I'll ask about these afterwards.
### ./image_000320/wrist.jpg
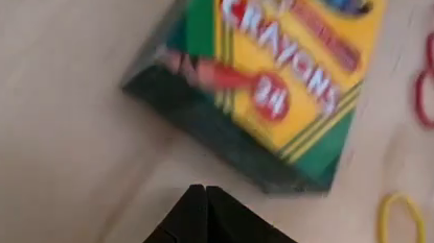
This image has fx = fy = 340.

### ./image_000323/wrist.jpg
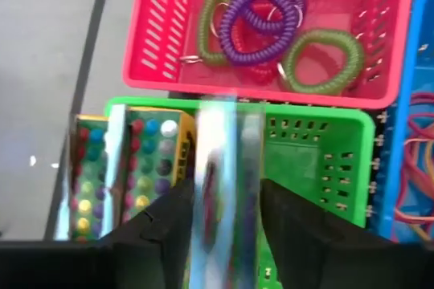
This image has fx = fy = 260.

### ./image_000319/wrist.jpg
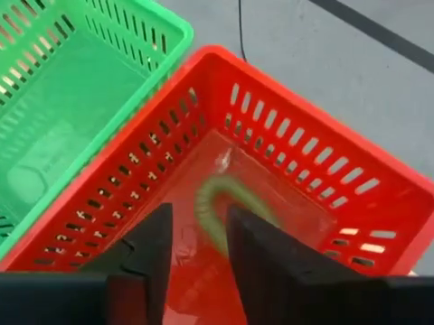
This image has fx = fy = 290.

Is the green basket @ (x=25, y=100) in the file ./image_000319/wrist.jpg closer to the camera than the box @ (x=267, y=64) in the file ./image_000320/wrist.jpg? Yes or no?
no

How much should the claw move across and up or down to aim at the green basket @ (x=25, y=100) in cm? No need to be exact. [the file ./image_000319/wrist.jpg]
left by 12 cm, up by 3 cm

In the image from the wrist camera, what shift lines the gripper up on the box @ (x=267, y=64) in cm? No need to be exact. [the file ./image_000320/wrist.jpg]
right by 2 cm, up by 4 cm

